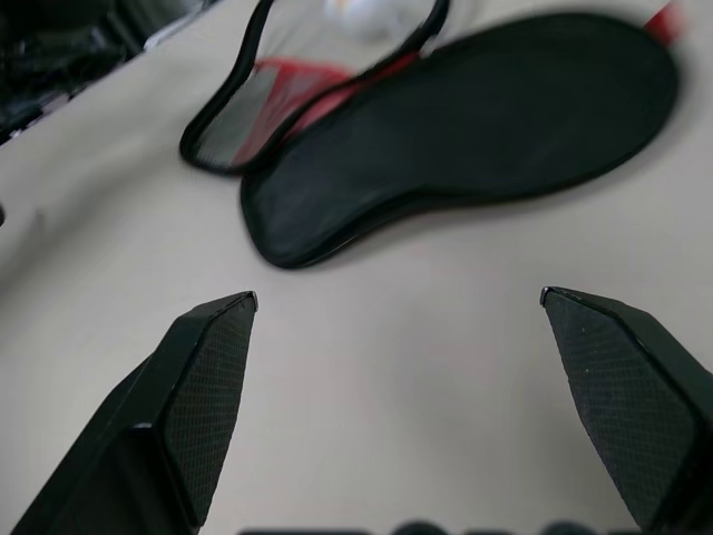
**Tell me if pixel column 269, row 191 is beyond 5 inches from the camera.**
Yes.

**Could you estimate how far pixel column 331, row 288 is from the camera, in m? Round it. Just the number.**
0.22

